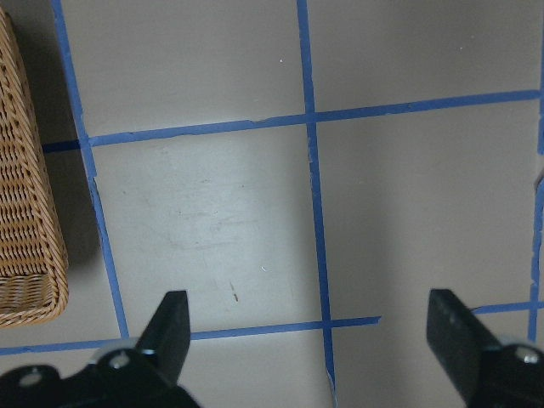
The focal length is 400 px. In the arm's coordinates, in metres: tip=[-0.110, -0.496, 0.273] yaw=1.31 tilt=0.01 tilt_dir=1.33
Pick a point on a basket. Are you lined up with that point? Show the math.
Basket: pixel (32, 250)
Going straight down, the gripper lands at: (293, 186)
Error right in the image ≈ -0.281 m
Error up in the image ≈ -0.060 m
Image right, in the arm's axes = (cos(yaw), sin(yaw)) = (cos(1.31), sin(1.31)) = (0.258, 0.966)
Image up, in the arm's axes = (-sin(yaw), cos(yaw)) = (-0.966, 0.258)
Move = error right × image right + error up × image up = -0.281 × (0.258, 0.966) + (-0.060) × (-0.966, 0.258) = (-0.015, -0.287) m
Goal = tip + move = (-0.110, -0.496) + (-0.015, -0.287) = (-0.125, -0.783) m
Length of the move = √((-0.015)² + (-0.287)²) = 0.287 m
Lined up (within 0.02 m)? 0.287 ≥ 0.02, so no
